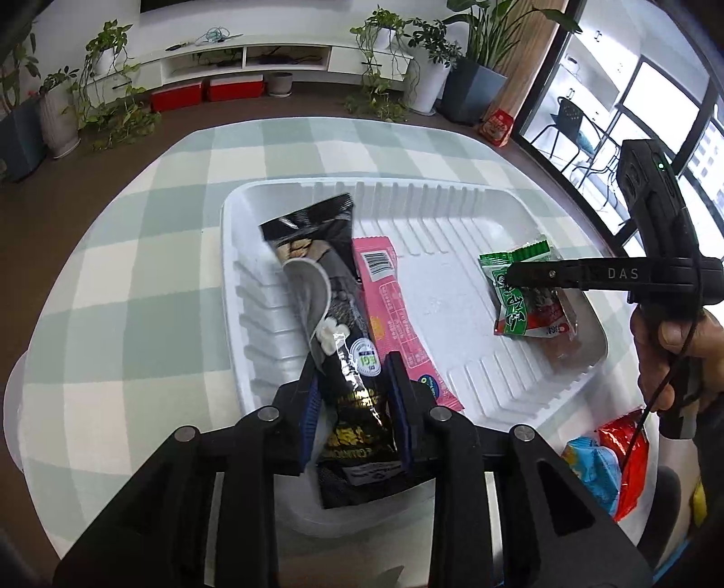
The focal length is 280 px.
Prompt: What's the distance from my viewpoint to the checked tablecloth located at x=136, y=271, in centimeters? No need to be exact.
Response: Roughly 16 cm from the viewpoint.

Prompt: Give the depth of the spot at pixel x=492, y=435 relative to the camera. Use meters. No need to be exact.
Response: It's roughly 0.07 m from the lens.

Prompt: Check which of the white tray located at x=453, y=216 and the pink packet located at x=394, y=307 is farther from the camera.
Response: The white tray is farther.

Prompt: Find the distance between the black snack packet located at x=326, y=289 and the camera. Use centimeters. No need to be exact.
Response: Roughly 12 cm.

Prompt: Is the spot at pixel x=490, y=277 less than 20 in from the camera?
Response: yes

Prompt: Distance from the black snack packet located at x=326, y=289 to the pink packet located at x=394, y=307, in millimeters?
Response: Roughly 52 mm in a straight line.

